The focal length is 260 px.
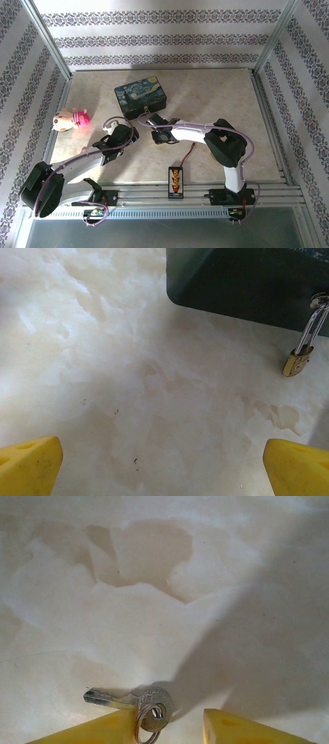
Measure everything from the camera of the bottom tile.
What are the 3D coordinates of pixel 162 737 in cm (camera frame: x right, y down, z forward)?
(-0.1, 4.5, 9.7)

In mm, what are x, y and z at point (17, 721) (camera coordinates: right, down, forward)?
(-59, 41, 102)

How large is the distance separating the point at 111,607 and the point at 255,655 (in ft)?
0.183

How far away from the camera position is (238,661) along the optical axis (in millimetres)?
93

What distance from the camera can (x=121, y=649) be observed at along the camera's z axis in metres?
0.097

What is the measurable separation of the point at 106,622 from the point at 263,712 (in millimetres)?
67

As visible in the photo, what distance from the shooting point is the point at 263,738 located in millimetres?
70

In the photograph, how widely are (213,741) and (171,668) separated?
30 mm

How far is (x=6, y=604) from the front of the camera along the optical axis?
0.330 feet

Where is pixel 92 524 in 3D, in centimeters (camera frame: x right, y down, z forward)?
(-2.7, -3.5, 9.6)

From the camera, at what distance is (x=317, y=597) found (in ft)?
0.295

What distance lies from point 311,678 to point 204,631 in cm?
4.2

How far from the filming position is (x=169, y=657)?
9.6 centimetres

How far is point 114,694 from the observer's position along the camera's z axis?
9.8 centimetres

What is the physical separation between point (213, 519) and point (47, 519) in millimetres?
62

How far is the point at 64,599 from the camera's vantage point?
0.323 feet

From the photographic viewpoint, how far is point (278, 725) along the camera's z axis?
0.093 metres

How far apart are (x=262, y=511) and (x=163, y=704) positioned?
0.257 feet
